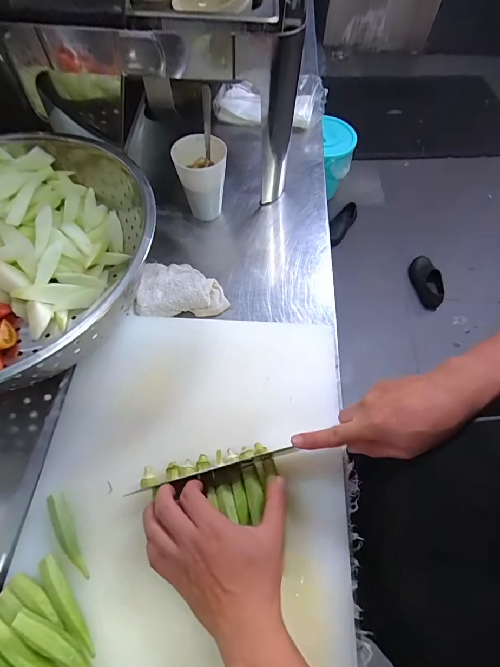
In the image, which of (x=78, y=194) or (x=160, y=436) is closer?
(x=160, y=436)

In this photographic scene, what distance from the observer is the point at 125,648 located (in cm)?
32.8

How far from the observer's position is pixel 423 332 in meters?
1.64

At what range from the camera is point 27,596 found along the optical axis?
34.0 cm

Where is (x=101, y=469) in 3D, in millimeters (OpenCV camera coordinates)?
(-185, 170, 441)

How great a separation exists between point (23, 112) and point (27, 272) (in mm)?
248

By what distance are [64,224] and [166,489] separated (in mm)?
401

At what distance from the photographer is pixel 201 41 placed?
48.0cm

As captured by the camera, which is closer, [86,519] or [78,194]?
[86,519]

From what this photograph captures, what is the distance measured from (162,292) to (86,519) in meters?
0.30

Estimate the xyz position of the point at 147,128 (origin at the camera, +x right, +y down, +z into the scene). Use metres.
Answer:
(-0.193, -0.385, 0.664)

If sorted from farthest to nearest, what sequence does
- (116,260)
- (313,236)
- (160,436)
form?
(313,236)
(116,260)
(160,436)

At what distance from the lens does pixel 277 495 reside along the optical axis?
1.197 ft

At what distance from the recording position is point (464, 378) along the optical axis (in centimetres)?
32.9

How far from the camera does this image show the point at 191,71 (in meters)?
0.53

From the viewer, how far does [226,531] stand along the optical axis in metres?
0.33

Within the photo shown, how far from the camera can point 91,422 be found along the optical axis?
0.46m

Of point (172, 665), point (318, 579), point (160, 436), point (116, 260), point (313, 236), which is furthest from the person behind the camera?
point (313, 236)

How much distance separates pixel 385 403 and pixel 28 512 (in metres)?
0.40

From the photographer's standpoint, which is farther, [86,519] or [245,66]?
[245,66]

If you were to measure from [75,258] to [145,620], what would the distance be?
0.45m

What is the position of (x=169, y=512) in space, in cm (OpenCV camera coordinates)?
(-7.8, 17.2, 34.0)

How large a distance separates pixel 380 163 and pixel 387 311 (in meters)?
1.04
